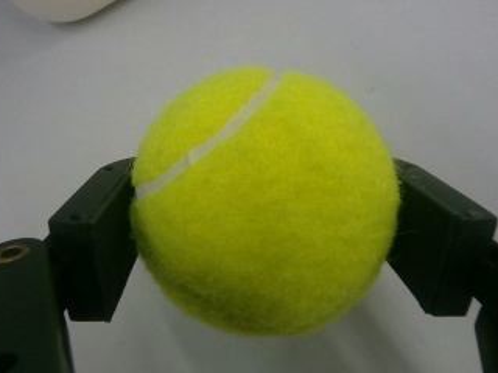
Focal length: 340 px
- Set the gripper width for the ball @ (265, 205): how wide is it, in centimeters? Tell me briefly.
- Side to side, the width of the ball @ (265, 205) is about 6.1 centimeters.
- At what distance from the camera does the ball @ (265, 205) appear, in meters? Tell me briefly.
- The ball @ (265, 205) is at a depth of 0.068 meters.
